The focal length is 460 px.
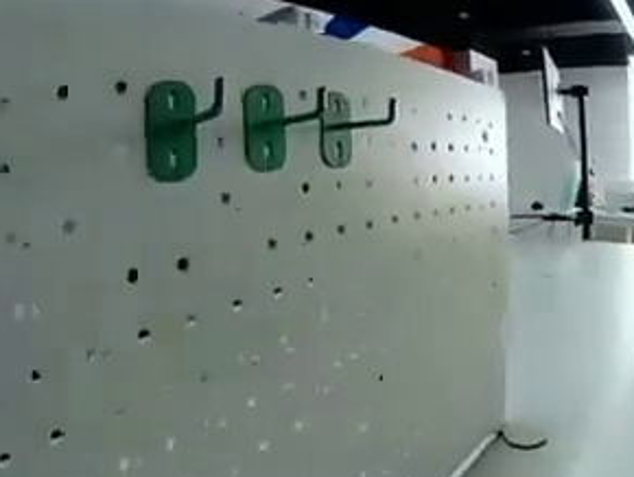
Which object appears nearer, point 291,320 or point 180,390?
point 180,390

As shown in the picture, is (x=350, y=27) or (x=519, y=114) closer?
(x=350, y=27)

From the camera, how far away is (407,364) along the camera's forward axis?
32.4 cm

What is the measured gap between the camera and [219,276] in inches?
8.43

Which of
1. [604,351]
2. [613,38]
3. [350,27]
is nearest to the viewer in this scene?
[604,351]

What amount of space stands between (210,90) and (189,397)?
0.457 ft

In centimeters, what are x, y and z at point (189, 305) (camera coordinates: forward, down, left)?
(20.3, 2.8, 5.9)

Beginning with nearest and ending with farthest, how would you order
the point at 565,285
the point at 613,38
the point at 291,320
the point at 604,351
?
1. the point at 291,320
2. the point at 604,351
3. the point at 565,285
4. the point at 613,38

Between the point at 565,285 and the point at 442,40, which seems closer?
the point at 565,285

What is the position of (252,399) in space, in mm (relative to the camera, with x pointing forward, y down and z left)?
(228, 81, 36)

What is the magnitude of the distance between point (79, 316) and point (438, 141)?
0.28 meters

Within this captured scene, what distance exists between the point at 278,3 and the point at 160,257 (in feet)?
11.80

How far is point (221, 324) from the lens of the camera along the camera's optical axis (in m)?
0.21

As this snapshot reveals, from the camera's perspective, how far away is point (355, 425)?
283 mm

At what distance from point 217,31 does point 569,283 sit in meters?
1.14

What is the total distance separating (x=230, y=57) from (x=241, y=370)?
0.15 m

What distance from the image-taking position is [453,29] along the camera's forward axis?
428.1cm

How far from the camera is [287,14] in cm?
282.4

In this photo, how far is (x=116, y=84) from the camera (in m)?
0.17

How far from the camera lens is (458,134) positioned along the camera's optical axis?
0.36 meters

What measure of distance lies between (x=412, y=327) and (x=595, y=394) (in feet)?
1.18

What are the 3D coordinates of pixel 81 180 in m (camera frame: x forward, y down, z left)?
(0.167, -0.026, 0.094)

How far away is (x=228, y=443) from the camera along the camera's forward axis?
0.21 metres
